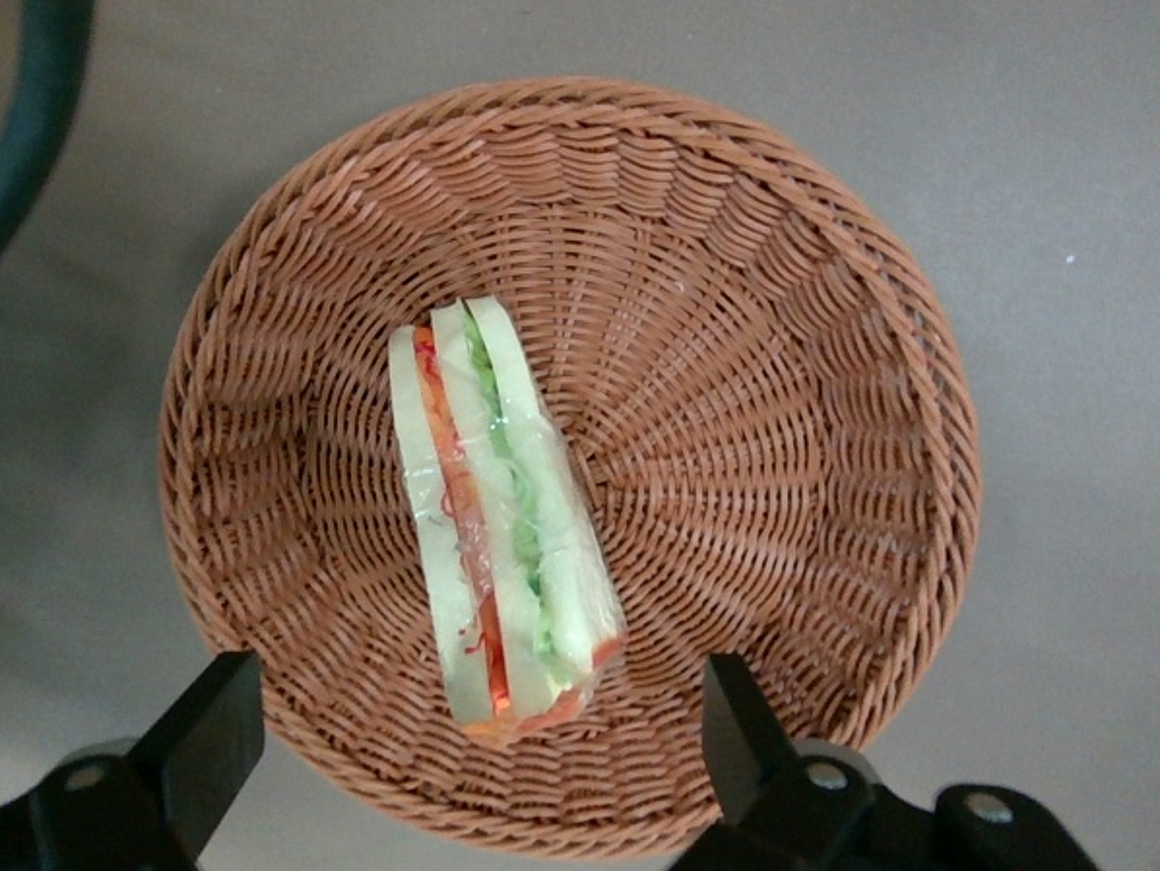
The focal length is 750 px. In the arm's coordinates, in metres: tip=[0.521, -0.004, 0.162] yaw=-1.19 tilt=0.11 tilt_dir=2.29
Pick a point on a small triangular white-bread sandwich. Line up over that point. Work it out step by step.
Small triangular white-bread sandwich: at (528, 621)
Going straight down, the gripper lands at: (520, 566)
Offset right in the image: about 0.003 m
Offset up in the image: about -0.012 m
Image right, in the arm's axes = (cos(yaw), sin(yaw)) = (cos(-1.19), sin(-1.19)) = (0.372, -0.928)
Image up, in the arm's axes = (-sin(yaw), cos(yaw)) = (0.928, 0.372)
Move = offset right * image right + offset up * image up = 0.003 * (0.372, -0.928) + (-0.012) * (0.928, 0.372) = (-0.010, -0.007) m
Target = tip + move = (0.521, -0.004) + (-0.010, -0.007) = (0.511, -0.011) m
Distance to move = sqrt((-0.010)^2 + (-0.007)^2) = 0.012 m
Lined up to begin with (within 0.02 m)? 0.012 < 0.02, so yes
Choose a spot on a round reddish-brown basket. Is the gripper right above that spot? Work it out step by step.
Round reddish-brown basket: at (740, 344)
Going straight down, the gripper lands at: (520, 566)
Offset right in the image: about 0.074 m
Offset up in the image: about 0.056 m
Image right, in the arm's axes = (cos(yaw), sin(yaw)) = (cos(-1.19), sin(-1.19)) = (0.372, -0.928)
Image up, in the arm's axes = (-sin(yaw), cos(yaw)) = (0.928, 0.372)
Move = offset right * image right + offset up * image up = 0.074 * (0.372, -0.928) + 0.056 * (0.928, 0.372) = (0.079, -0.048) m
Target = tip + move = (0.521, -0.004) + (0.079, -0.048) = (0.600, -0.052) m
Distance to move = sqrt(0.079^2 + (-0.048)^2) = 0.092 m
Lined up (within 0.02 m)? 0.092 >= 0.02, so no
